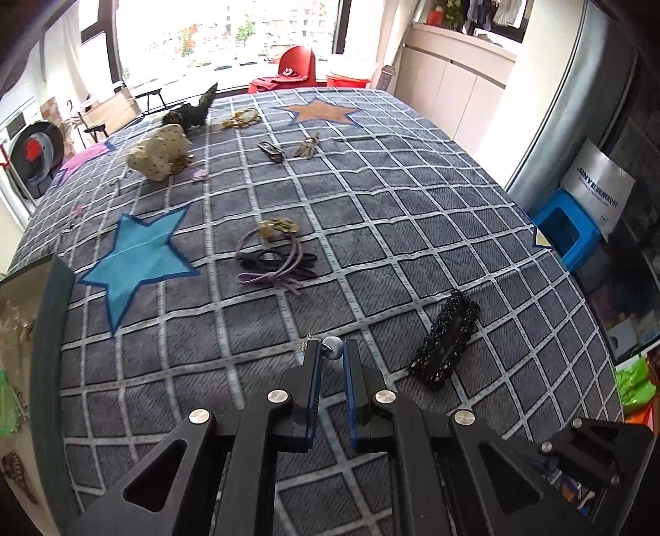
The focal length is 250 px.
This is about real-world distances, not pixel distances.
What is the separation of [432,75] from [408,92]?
1.064 ft

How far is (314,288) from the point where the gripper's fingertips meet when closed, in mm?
51

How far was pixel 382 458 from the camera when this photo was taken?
0.380ft

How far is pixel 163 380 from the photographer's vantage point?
0.406ft

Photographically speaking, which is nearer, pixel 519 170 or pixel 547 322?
pixel 547 322

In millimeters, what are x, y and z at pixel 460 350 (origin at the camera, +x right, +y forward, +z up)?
(83, 148, -45)

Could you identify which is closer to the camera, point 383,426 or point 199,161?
point 383,426

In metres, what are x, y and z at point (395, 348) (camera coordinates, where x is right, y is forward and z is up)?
(0.040, 0.153, -0.042)

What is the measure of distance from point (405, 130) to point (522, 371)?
356 mm

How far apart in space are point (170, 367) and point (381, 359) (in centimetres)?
13.2

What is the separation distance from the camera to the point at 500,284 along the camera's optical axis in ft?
0.622

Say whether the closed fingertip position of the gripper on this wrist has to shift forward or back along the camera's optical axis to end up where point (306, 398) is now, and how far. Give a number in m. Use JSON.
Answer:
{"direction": "back", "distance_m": 0.054}

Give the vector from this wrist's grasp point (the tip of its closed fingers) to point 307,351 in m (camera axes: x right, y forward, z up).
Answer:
(-0.010, -0.026, 0.005)

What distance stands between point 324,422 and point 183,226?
18.7 centimetres

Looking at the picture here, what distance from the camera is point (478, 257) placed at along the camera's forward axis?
0.666ft

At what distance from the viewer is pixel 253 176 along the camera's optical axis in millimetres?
231

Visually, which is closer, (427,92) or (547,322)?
(547,322)

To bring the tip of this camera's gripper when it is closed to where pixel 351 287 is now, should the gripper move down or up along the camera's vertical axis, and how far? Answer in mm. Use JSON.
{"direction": "up", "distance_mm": 31}

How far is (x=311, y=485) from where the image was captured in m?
0.105

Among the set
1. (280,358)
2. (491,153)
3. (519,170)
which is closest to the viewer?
(280,358)

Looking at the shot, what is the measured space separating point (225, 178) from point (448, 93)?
169.6 centimetres

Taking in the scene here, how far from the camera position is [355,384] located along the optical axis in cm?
8.4

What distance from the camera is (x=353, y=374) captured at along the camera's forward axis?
0.090m

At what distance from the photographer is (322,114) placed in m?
0.336

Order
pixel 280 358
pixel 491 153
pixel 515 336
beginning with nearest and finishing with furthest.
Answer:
pixel 280 358
pixel 515 336
pixel 491 153

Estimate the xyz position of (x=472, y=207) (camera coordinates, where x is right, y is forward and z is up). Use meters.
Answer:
(0.155, 0.243, 0.083)

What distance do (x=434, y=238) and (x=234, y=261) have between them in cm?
16.7
